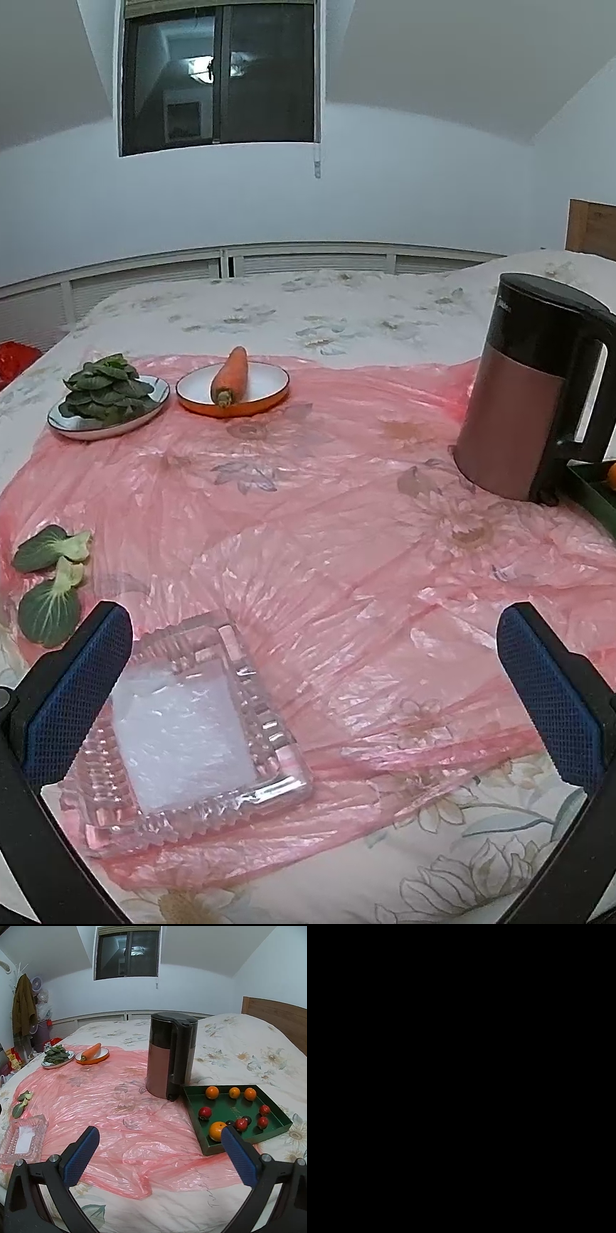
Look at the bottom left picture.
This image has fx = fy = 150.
**Question:** Need the farther of the surface at (x=180, y=1053) and the surface at (x=136, y=990) from the camera.
**Answer:** the surface at (x=136, y=990)

**Question:** Need the farther of the surface at (x=64, y=1066) and the green tray at (x=280, y=1118) from the camera.
**Answer:** the surface at (x=64, y=1066)

**Question:** Let me know the depth of the surface at (x=136, y=1125). A rough figure will do.
**Answer:** 31 centimetres

